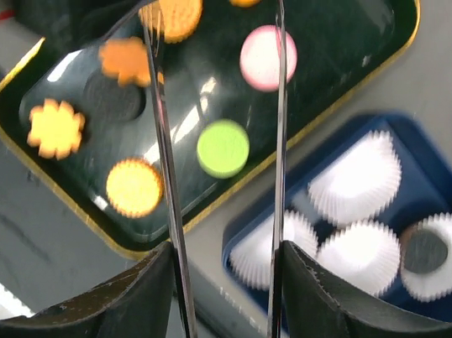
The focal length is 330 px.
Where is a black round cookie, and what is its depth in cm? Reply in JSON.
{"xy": [110, 102], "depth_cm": 26.2}
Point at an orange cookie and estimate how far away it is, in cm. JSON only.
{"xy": [55, 125], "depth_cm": 26.5}
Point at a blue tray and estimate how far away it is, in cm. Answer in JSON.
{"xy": [431, 190], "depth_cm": 30.4}
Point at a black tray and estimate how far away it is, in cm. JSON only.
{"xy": [347, 39], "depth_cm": 26.7}
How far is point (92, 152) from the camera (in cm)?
28.6
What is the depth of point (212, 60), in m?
0.268
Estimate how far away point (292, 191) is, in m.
0.248
